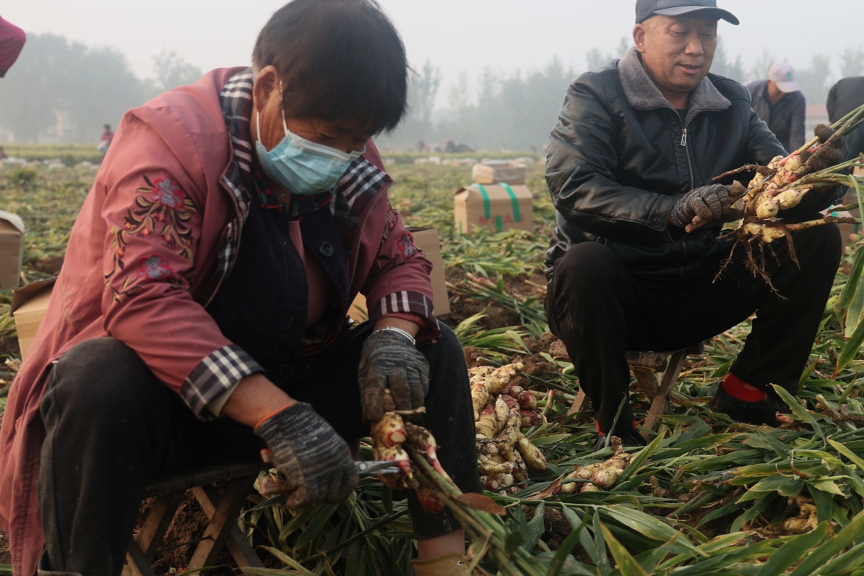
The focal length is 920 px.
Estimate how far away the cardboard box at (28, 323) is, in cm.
257.0
